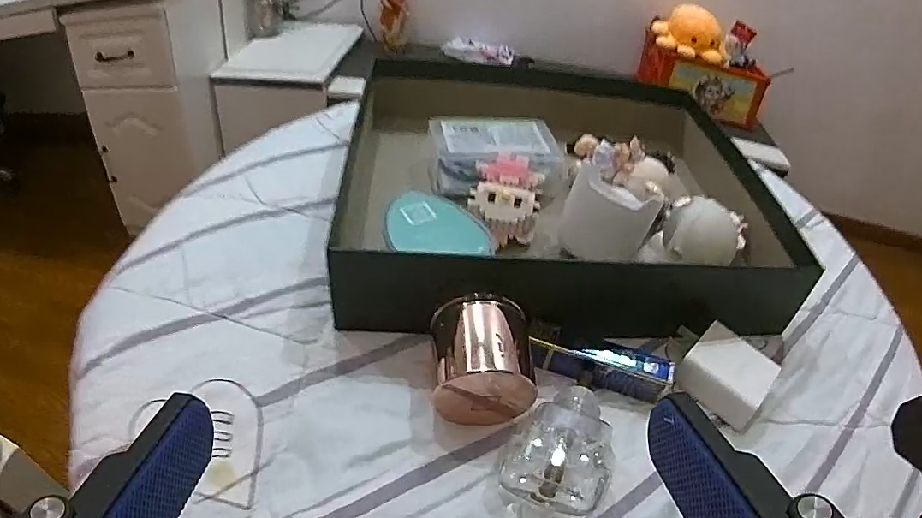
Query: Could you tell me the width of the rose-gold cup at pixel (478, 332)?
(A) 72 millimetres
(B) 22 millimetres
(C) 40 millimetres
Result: C
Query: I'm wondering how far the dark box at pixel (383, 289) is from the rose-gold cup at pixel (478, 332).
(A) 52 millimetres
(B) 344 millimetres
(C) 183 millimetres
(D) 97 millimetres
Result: A
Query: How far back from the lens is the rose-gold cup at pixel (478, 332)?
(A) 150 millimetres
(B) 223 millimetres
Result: B
